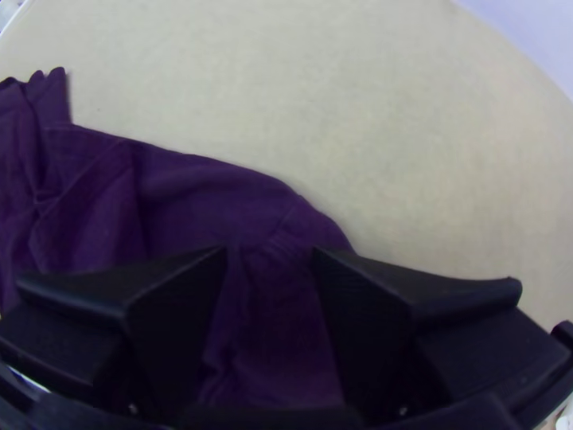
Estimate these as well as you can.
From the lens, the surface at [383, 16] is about 16.0 cm away.
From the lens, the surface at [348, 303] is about 7.6 cm away.
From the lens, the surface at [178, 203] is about 13.4 cm away.
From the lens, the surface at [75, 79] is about 16.2 cm away.
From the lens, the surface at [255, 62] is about 15.7 cm away.
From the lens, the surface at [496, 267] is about 13.9 cm away.
